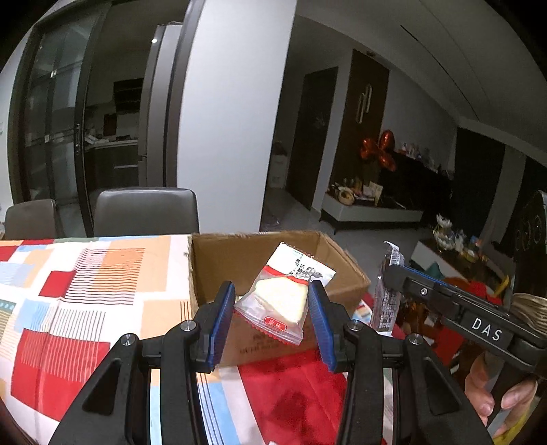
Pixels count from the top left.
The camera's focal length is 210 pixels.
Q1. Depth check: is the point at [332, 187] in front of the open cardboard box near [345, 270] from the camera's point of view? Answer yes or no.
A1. no

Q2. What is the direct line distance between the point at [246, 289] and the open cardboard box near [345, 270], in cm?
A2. about 18.6 cm

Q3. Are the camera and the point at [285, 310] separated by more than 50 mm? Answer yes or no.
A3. yes

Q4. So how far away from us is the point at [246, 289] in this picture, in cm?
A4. about 38.5 cm

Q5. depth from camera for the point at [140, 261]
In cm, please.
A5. about 44.1 cm

